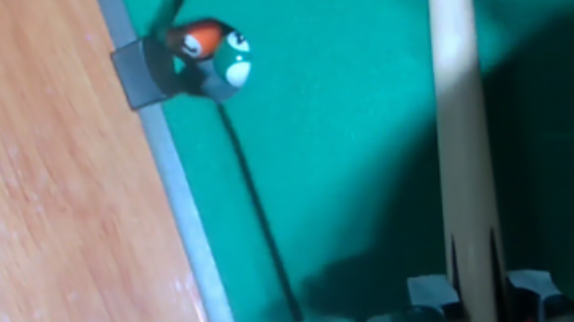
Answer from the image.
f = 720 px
Q1. Of the spot at pixel [151, 225] and the spot at pixel [217, 100], which sits deeper in the scene?
A1. the spot at pixel [151, 225]

Q2. Please estimate how far the spot at pixel [28, 183] lies from the spot at pixel [241, 60].
A2. 118mm

Q3. Depth check: which is nearer the camera, the spot at pixel [159, 167] or the spot at pixel [28, 183]?
A3. the spot at pixel [159, 167]

Q4. what depth is the spot at pixel [121, 205] at
A4. 342mm

